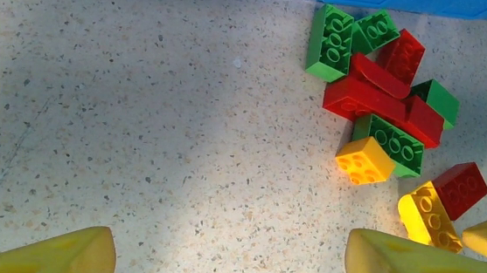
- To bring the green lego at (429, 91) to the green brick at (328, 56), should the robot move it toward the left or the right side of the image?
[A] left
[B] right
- A
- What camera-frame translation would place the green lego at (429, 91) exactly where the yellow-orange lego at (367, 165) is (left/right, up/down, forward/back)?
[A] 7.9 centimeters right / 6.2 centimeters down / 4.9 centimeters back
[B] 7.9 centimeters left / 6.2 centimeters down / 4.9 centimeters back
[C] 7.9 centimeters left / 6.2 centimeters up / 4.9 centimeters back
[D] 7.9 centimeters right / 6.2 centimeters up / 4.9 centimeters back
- B
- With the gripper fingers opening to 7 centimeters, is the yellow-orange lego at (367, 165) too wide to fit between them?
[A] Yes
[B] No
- B
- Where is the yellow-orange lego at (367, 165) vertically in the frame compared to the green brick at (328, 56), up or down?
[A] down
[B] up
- A
